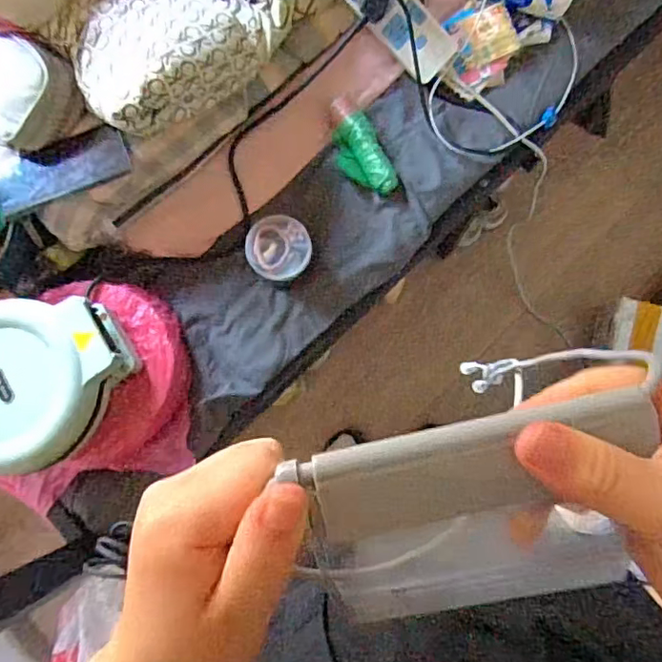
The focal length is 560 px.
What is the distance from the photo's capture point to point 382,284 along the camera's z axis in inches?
30.09

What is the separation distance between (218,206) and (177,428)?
305 millimetres

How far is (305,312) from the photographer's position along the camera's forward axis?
0.762 meters

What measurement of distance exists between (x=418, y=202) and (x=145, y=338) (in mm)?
402

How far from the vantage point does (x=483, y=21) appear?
0.767 metres

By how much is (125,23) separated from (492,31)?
48.4 cm

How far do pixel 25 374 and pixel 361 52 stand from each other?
0.593 meters

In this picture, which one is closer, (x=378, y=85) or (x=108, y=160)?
(x=108, y=160)

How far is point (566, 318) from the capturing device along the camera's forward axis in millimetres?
1225

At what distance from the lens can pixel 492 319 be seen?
1.171 m

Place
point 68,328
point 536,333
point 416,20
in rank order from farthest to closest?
point 536,333, point 416,20, point 68,328

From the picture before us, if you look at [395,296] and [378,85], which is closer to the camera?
[378,85]

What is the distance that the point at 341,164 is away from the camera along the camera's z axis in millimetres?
774

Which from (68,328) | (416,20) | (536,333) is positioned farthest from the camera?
(536,333)

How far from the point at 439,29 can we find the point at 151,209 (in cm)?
46.2

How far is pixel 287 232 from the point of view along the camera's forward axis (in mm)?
730

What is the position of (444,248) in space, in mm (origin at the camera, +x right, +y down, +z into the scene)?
(242, -175, 1159)

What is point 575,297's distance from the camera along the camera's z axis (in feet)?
3.993

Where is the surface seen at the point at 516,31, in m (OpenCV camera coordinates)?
(0.263, -0.424, 0.771)

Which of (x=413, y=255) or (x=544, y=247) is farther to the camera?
(x=544, y=247)

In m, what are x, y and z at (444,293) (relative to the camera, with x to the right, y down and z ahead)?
(0.243, -0.082, 1.177)

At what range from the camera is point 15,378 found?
0.649m

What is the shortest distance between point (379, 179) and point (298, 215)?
0.405 ft
